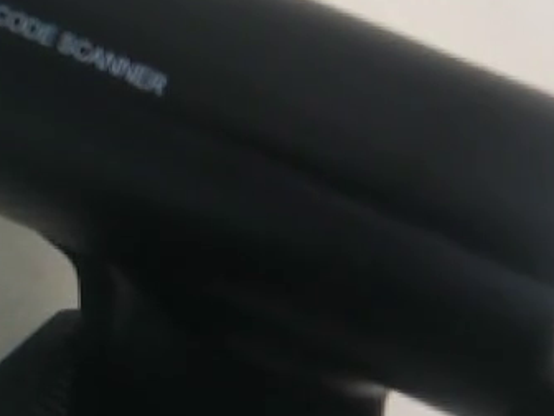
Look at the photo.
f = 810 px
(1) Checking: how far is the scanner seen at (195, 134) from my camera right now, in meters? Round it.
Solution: 0.09m
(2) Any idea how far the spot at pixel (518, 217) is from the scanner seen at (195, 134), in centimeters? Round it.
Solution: 4cm
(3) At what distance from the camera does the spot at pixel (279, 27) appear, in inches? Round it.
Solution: 4in
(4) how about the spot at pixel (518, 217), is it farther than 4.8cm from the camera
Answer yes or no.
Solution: yes
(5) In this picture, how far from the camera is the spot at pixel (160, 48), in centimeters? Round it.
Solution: 9cm
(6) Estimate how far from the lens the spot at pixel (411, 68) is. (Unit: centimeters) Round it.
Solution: 9cm
